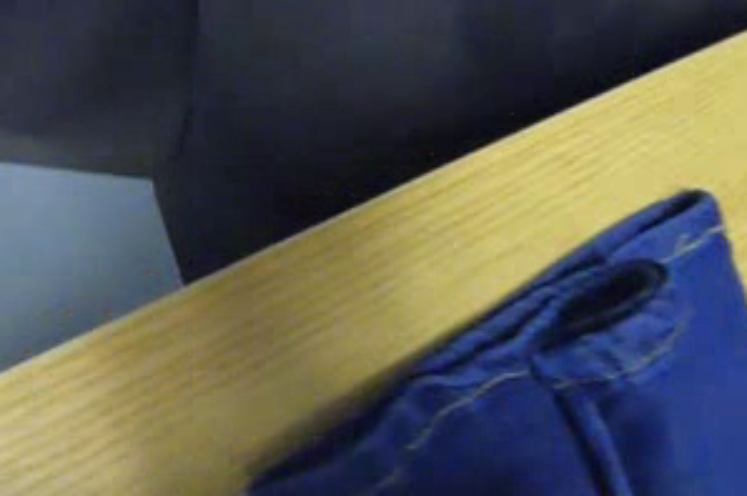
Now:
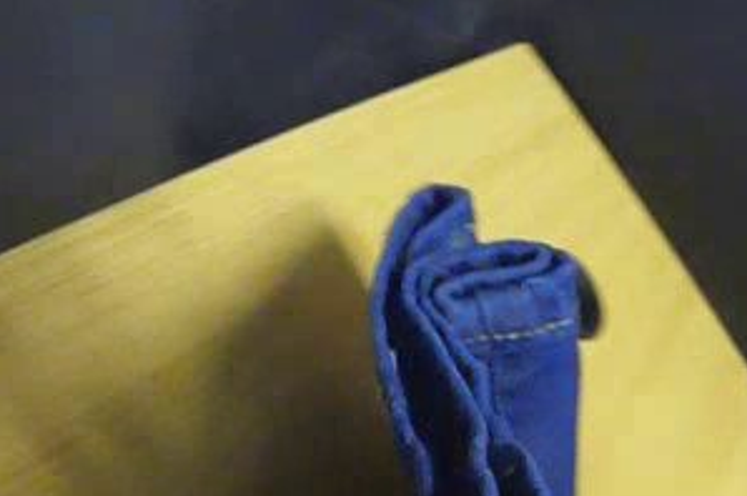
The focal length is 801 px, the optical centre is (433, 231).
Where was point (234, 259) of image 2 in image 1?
[617, 205]
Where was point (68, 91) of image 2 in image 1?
out of view
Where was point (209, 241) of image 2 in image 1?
[595, 184]
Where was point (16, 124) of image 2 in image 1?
[297, 15]
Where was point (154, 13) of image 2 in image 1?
out of view
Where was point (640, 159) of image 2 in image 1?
out of view
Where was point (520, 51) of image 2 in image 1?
out of view
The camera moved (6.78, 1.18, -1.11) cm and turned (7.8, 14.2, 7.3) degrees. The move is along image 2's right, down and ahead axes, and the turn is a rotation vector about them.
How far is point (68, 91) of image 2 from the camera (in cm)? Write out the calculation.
In image 1: out of view, so can't triangulate
Estimated depth: about 57.1 cm
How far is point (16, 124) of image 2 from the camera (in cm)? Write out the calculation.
In image 1: (297, 15)
Lens distortion: too large to triangulate
Estimated depth: about 58.4 cm
